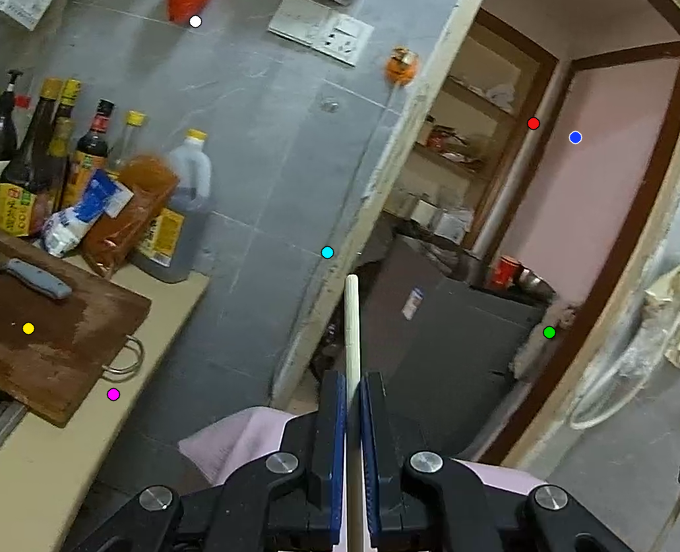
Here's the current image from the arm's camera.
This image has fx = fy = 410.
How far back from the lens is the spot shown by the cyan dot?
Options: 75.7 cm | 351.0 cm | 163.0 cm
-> 75.7 cm
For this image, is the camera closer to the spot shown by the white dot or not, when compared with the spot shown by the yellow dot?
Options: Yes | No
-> No
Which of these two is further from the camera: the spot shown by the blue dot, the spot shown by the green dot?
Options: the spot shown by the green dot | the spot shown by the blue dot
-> the spot shown by the blue dot
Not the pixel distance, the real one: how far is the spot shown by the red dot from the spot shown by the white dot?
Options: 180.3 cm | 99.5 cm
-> 180.3 cm
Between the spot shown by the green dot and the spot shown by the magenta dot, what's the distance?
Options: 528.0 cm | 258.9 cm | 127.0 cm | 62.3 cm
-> 127.0 cm
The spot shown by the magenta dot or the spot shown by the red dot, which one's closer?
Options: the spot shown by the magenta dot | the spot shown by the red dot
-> the spot shown by the magenta dot
